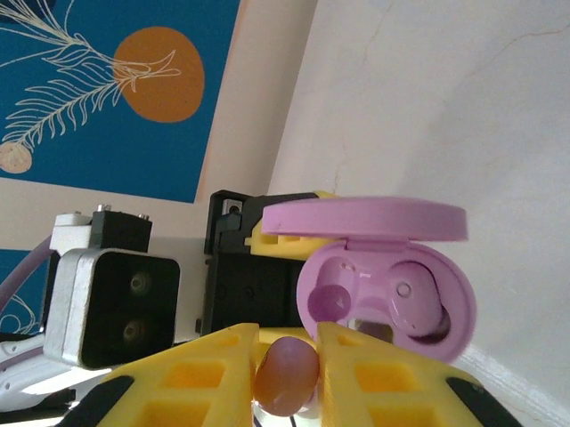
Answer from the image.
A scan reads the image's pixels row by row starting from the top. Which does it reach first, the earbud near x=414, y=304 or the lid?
the lid

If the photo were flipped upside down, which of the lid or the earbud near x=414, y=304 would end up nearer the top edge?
the earbud

